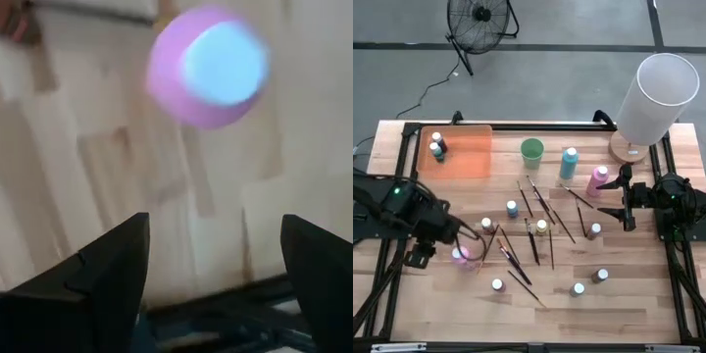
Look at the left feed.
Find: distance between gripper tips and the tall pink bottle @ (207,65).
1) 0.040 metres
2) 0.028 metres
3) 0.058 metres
3
